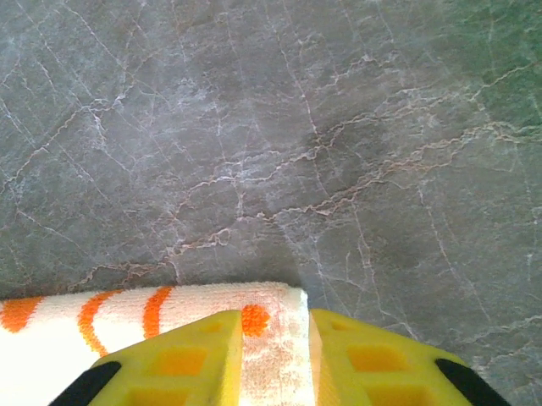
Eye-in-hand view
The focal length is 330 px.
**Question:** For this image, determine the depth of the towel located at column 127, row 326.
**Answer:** 12cm

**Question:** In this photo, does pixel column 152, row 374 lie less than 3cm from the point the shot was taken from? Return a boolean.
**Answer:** False

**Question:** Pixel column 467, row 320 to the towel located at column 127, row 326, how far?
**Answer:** 12cm

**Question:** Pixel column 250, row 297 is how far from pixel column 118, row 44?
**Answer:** 10cm

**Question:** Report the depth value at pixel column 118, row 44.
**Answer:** 12cm

